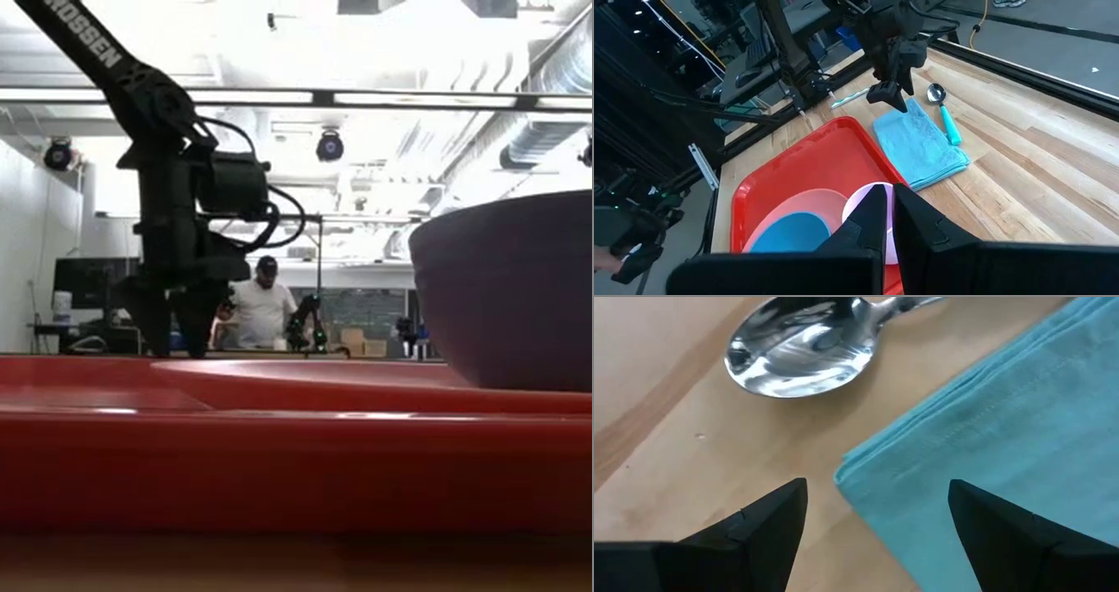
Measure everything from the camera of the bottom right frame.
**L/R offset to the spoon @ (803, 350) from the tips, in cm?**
left: 3.0

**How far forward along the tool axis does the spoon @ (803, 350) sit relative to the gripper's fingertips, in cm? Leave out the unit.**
0.5

